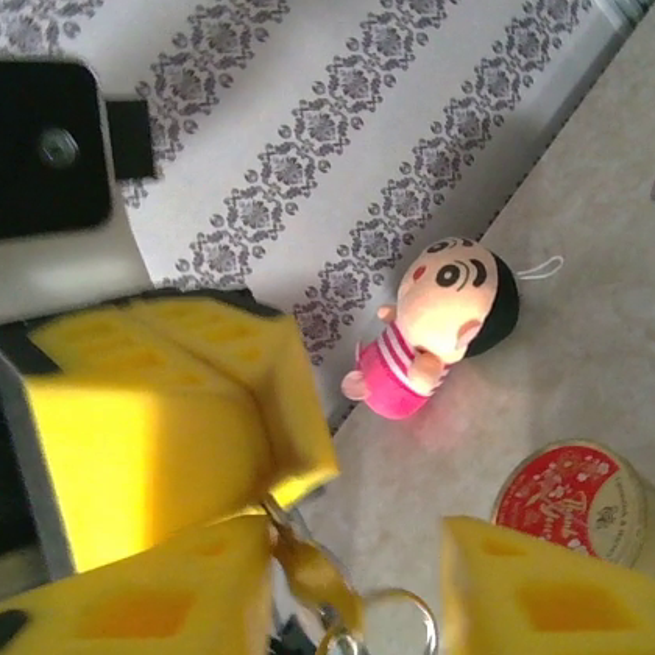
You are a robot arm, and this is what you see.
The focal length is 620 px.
Does the round red-lidded tin at (576,496) need to move down or up in the image so that it reaches the doll? Answer in JSON.
Answer: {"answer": "up"}
If the gripper moves 7.3 in forward, will its fingertips overshoot the doll? Answer in JSON.
Answer: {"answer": false}
The round red-lidded tin at (576,496) doesn't move, so does the doll have to travel farther from the camera or closer to the camera to get to it? Answer in JSON.
Answer: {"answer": "closer"}
Horizontally, relative to the doll, is the round red-lidded tin at (576,496) left or right in the picture? Answer in JSON.
Answer: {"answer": "right"}
